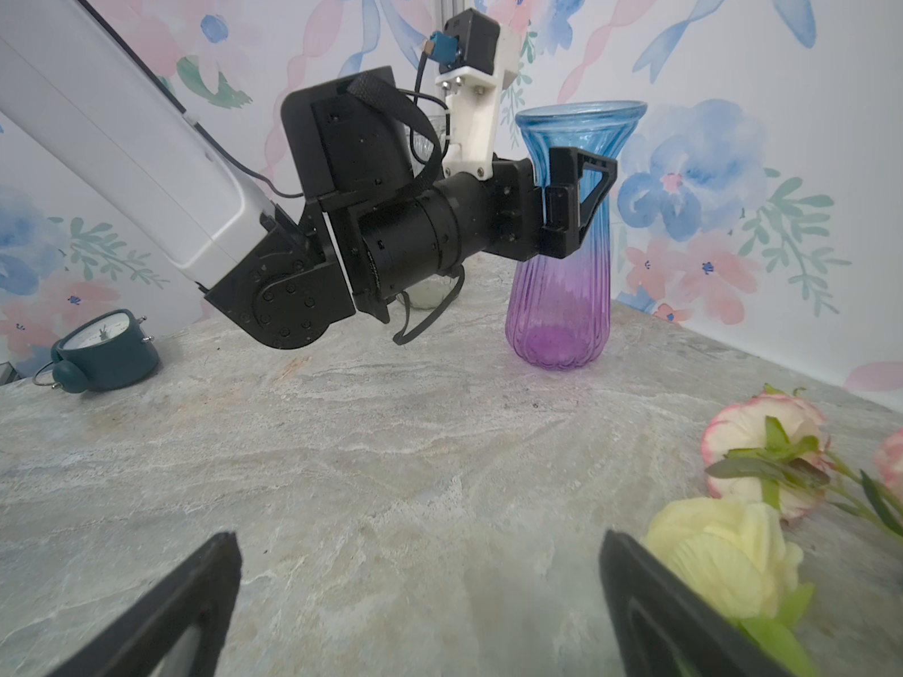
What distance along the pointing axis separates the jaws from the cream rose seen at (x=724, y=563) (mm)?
around 62 millimeters
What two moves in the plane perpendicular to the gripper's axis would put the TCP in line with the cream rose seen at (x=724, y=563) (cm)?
right: 15.8 centimeters, down: 9.7 centimeters
